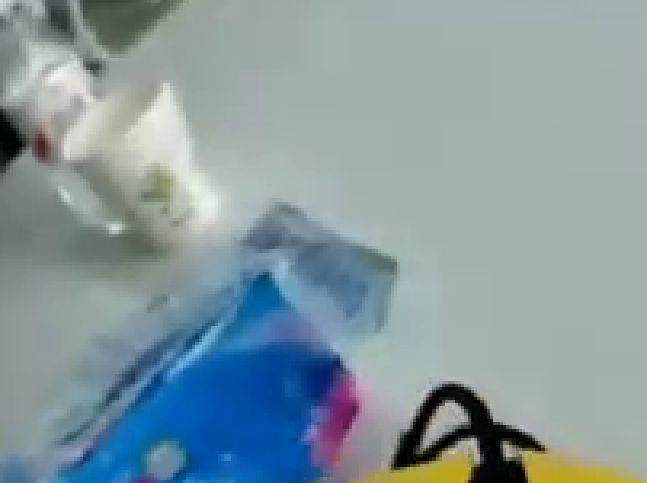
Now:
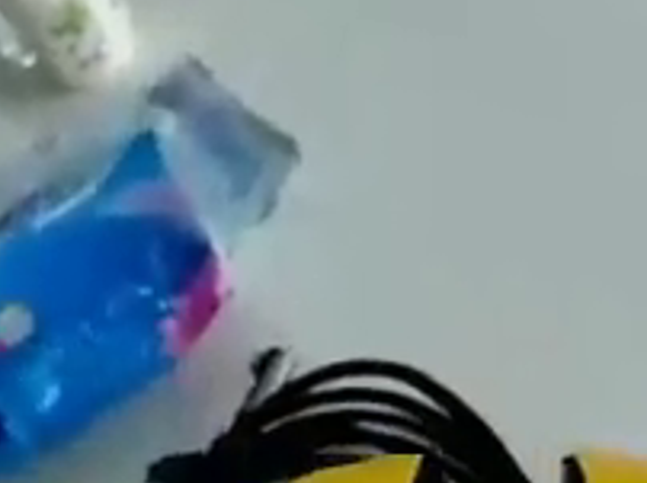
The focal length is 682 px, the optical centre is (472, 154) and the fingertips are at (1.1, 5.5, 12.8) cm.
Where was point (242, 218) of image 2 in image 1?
[360, 334]
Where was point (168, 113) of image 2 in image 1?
[274, 255]
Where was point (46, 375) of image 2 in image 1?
out of view
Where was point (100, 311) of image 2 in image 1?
[245, 437]
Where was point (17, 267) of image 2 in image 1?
[161, 409]
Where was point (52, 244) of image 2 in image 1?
[191, 384]
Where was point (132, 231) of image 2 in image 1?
[265, 361]
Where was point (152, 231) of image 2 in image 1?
[283, 359]
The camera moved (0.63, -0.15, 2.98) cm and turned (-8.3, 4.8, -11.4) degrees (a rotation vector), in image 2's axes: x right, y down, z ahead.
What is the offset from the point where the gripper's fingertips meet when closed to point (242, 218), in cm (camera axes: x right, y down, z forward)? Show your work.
Match in image 1: (360, 334)
Lens distortion: too large to triangulate
Estimated depth ≈ 23.3 cm
Right of the camera ≈ -8.2 cm
Down from the camera ≈ 2.3 cm
From the fingertips = (right, down, depth) - fingertips = (-8.2, 2.3, 23.3) - (1.1, 5.5, 12.8) = (-9.3, -3.2, 10.5) cm
Between the fingers? no
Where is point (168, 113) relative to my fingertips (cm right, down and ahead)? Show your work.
Match in image 1: (274, 255)
Lens distortion: too large to triangulate
Estimated depth ≈ 26.9 cm
Right of the camera ≈ -12.9 cm
Down from the camera ≈ -1.7 cm
From the fingertips = (right, down, depth) - fingertips = (-12.9, -1.7, 26.9) - (1.1, 5.5, 12.8) = (-14.0, -7.2, 14.1) cm
Between the fingers? no
